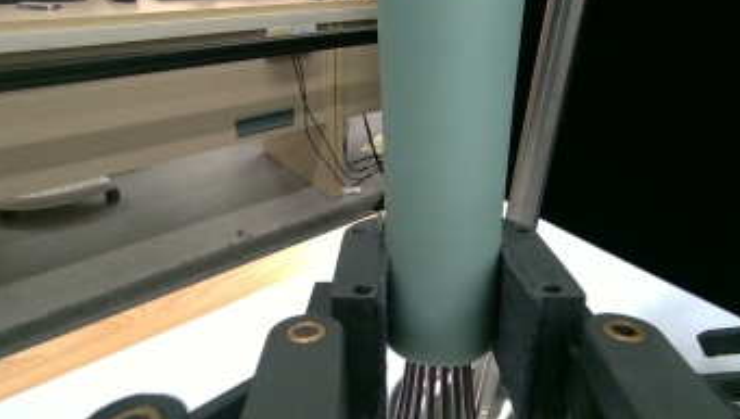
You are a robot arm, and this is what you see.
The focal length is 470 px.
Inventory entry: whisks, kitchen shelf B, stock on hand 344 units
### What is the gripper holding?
It is holding a green cylindrical handle, with metal wires at its lower end.

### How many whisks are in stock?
There are 344 units in stock.

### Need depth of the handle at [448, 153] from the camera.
approximately 0.078 m

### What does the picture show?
A black robot gripper holds a smooth green cylindrical handle with thin metal wires below it, over a white table with office desks in the background.

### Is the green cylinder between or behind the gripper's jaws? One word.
Between

